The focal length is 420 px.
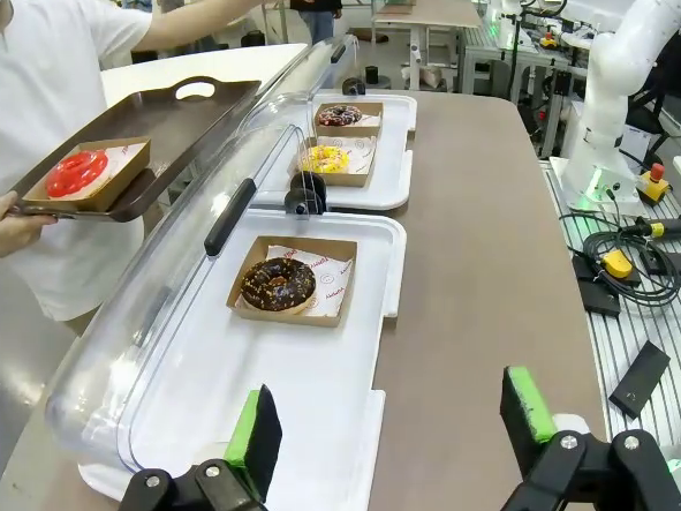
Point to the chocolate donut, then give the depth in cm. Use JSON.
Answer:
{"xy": [278, 284], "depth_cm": 51.0}

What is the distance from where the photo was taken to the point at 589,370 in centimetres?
41.8

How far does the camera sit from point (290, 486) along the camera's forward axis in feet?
1.153

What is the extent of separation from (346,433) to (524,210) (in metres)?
0.466

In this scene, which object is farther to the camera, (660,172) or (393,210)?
(660,172)

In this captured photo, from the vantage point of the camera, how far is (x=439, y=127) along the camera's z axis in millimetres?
866

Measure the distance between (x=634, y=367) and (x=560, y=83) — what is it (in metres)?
2.113

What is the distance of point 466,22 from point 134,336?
7.194 feet

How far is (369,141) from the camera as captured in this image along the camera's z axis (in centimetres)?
79.6

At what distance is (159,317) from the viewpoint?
0.939 ft

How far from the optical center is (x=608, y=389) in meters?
0.545

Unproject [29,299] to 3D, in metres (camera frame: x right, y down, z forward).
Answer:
(-1.642, 0.220, 1.763)

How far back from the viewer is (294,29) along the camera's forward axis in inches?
140.16

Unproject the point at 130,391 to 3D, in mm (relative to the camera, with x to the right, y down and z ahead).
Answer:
(-152, 97, 264)

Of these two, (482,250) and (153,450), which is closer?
(153,450)

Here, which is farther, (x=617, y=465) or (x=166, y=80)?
(x=166, y=80)

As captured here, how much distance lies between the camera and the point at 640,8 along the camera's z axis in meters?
0.577

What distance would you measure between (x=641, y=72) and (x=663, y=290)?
1.427ft
